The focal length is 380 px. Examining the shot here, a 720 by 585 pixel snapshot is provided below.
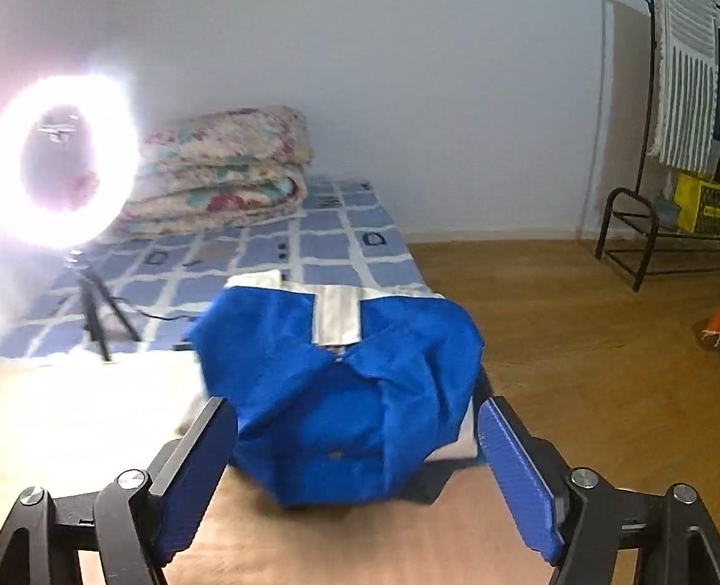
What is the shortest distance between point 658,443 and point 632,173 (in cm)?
157.9

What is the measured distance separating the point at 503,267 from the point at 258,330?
1285 mm

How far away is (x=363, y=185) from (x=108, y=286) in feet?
3.172

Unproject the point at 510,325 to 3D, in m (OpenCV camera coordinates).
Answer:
(0.483, 0.104, 1.161)

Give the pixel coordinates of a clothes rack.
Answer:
(650,73)

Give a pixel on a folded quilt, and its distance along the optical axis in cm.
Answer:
(223,167), 97.6 cm

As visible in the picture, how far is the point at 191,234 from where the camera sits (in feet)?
3.375

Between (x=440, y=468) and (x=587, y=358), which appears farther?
(x=587, y=358)

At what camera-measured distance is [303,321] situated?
1.480ft

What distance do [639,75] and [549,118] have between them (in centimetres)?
67.7

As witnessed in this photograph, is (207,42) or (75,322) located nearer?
(75,322)

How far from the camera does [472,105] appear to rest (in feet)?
4.646

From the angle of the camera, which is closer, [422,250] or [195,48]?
[195,48]

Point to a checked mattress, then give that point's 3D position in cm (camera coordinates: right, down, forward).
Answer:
(304, 247), at (-13.8, -11.1, 93.8)

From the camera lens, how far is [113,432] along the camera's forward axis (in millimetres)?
419

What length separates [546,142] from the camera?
5.004 feet

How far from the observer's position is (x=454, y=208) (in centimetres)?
165.1

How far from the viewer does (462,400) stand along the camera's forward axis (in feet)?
1.126

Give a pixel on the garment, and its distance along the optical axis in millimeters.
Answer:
(341,402), 362 millimeters

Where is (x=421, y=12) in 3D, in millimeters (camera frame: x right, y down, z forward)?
(240, -1094, 1192)

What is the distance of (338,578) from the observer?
0.282 meters
